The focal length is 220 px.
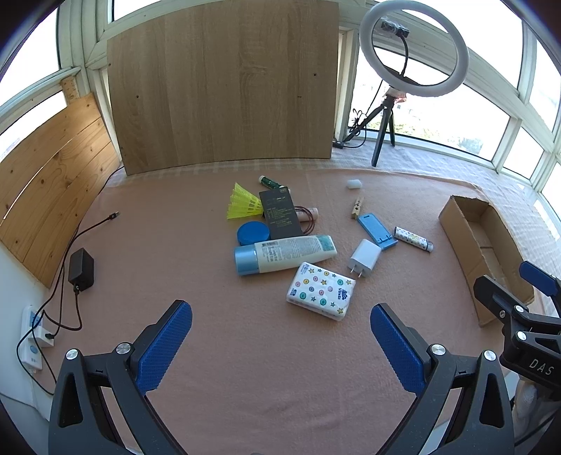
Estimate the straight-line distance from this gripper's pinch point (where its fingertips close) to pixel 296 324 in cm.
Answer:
14.3

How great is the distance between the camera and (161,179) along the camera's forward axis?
447mm

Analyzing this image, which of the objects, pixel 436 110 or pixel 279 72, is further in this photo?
pixel 436 110

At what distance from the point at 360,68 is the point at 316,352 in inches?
26.07

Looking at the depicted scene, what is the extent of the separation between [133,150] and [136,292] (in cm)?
38.3

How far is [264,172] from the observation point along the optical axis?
1.478 feet

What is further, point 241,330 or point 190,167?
point 190,167

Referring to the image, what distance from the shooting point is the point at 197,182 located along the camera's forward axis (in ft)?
1.417

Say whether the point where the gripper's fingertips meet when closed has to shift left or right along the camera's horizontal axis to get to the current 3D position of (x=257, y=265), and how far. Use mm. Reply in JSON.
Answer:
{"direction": "left", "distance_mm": 31}

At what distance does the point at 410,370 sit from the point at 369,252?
0.812 ft

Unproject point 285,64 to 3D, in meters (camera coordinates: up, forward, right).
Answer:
(0.366, 0.343, 0.008)

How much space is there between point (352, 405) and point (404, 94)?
2.005 ft

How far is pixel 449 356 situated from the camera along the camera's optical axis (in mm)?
56

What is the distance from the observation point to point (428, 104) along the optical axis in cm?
50.5

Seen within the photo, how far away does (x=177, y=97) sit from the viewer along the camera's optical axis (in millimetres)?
365

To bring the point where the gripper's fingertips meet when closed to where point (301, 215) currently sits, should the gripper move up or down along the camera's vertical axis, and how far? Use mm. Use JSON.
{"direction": "up", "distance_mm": 73}

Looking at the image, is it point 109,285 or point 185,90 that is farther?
point 185,90

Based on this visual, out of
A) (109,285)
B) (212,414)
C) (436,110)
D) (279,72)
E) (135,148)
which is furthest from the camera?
(436,110)

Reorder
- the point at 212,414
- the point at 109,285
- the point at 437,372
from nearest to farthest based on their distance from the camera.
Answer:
the point at 437,372 → the point at 212,414 → the point at 109,285

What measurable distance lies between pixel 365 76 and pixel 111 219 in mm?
736

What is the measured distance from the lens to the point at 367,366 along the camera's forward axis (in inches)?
8.45

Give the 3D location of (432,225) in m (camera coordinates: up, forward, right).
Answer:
(0.027, 0.363, 0.310)

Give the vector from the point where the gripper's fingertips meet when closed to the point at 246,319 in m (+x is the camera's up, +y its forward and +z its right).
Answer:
(-0.067, 0.125, -0.044)

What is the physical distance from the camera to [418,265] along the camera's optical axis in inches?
12.01

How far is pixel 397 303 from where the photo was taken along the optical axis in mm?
266

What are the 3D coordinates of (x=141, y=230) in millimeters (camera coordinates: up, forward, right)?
(16, 344, -262)

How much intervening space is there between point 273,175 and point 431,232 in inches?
13.74
